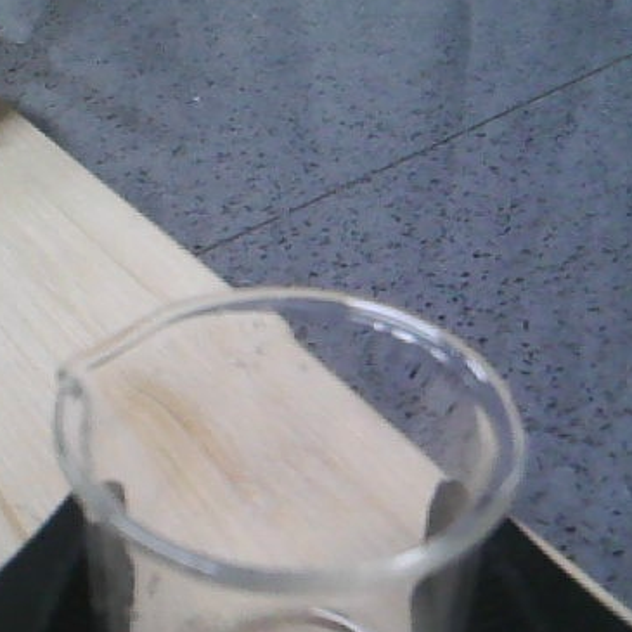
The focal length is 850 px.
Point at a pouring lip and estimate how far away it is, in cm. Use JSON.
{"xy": [478, 522], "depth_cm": 10.0}
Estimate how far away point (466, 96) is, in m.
0.333
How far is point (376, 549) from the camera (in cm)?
15.7
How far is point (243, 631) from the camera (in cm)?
12.2
